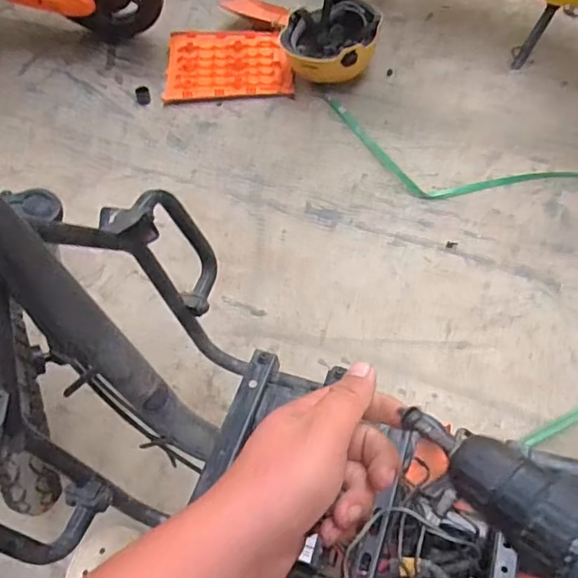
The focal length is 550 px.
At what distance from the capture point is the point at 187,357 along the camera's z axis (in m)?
0.973

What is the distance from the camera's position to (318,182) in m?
1.215

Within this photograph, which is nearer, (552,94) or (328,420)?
(328,420)

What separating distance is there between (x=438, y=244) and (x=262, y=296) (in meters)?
0.373

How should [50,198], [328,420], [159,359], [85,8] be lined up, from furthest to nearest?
[85,8] → [159,359] → [50,198] → [328,420]

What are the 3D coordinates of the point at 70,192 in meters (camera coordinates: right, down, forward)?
(-0.489, -0.216, 1.227)

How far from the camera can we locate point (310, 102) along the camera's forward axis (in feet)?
4.440

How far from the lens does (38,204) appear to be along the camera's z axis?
49.7 centimetres

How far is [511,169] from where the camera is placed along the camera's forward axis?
1.229 meters

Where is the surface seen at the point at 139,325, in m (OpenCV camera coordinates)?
(-0.276, 0.067, 1.012)

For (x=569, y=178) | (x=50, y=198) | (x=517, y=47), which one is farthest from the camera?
(x=517, y=47)

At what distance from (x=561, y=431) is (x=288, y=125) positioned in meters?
0.876

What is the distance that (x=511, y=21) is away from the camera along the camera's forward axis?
5.143 ft

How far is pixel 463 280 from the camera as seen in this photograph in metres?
1.061

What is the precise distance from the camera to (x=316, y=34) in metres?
1.361

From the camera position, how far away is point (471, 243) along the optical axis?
1.110 m

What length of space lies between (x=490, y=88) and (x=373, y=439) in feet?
4.321

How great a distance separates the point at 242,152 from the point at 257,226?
0.739 feet

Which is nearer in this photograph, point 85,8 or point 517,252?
point 517,252

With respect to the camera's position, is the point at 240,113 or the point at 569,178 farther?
the point at 240,113

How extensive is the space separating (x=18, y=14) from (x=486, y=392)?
1635 mm

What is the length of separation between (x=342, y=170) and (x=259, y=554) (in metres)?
1.038

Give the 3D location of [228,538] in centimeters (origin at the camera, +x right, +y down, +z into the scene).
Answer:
(-2.9, 12.0, 26.4)
